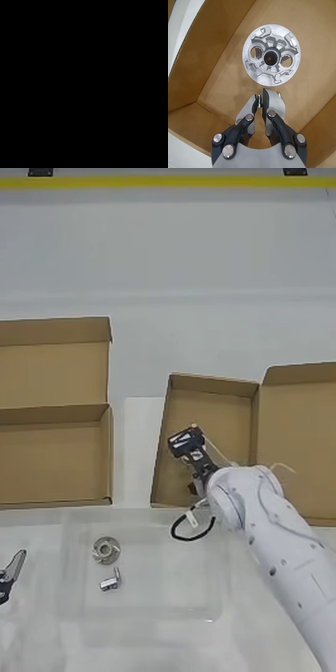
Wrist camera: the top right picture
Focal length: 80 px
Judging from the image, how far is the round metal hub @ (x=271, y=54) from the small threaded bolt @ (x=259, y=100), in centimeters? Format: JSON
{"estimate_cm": 6.7}
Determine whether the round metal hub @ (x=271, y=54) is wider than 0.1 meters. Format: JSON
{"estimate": false}
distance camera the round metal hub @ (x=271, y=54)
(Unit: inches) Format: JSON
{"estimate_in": 3.1}
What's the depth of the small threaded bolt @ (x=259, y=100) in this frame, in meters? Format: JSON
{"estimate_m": 0.122}
